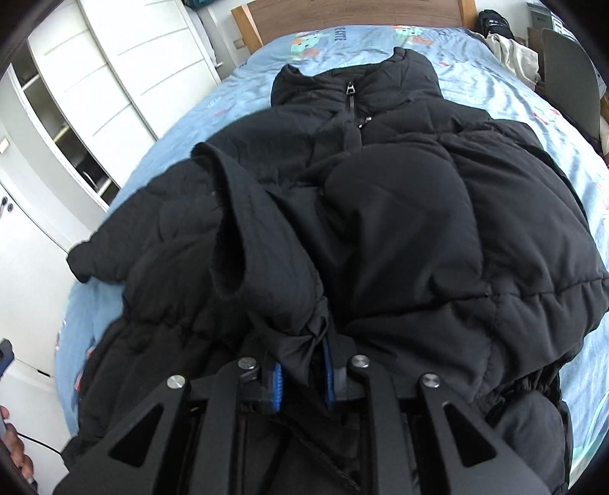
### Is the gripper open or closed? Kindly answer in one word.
Closed

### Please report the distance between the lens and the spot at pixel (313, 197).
About 14.3 cm.

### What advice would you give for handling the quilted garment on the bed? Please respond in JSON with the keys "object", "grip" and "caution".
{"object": "black quilted jacket", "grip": "Pinch a fold of the fabric firmly but gently", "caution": "Avoid pulling on the zipper or snagging the outer fabric"}

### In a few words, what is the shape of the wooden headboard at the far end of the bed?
Broad and roughly rectangular.

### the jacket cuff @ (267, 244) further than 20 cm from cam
No.

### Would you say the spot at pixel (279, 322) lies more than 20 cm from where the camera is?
No.

